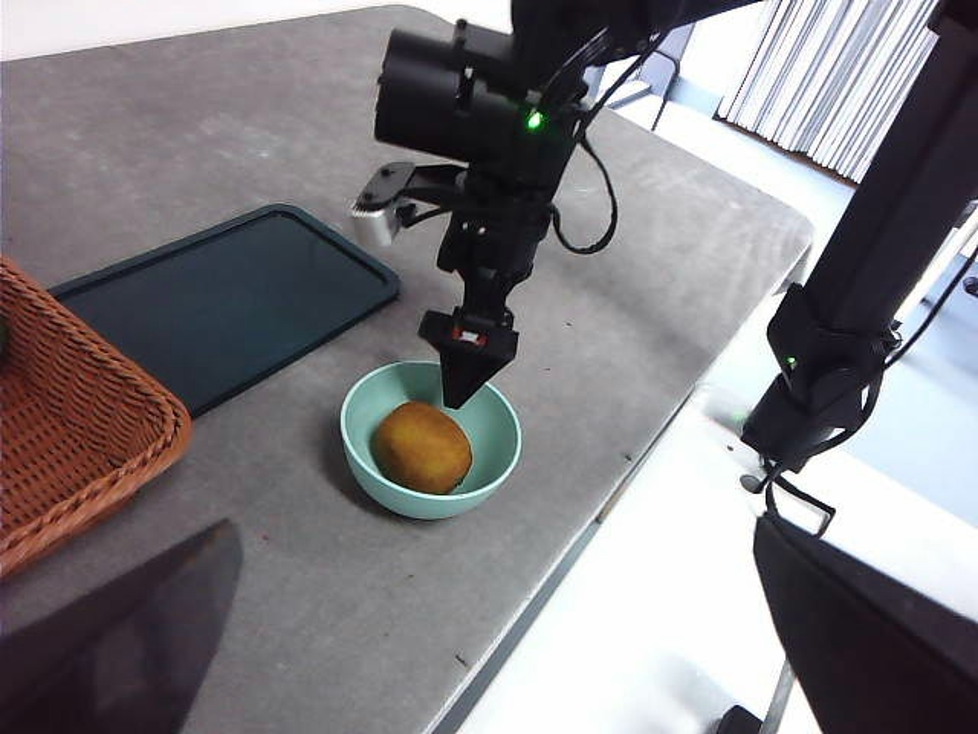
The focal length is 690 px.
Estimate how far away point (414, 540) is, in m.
0.46
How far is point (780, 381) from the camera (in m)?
0.57
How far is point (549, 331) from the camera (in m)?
0.65
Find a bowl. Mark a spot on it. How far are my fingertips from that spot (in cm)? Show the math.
Where the fingertips would meet: pixel (505, 534), depth ≈ 12.3 cm
Bowl: pixel (497, 444), depth ≈ 48.6 cm
Forward = object depth - fingertip depth = 48.6 - 12.3 = 36.3 cm
Right of the fingertips ≈ -0.3 cm
Down from the fingertips ≈ 2.4 cm
Straight-line distance = sqrt(forward^2 + right^2 + down^2) = sqrt(36.3^2 + (-0.3)^2 + 2.4^2) = 36.4 cm
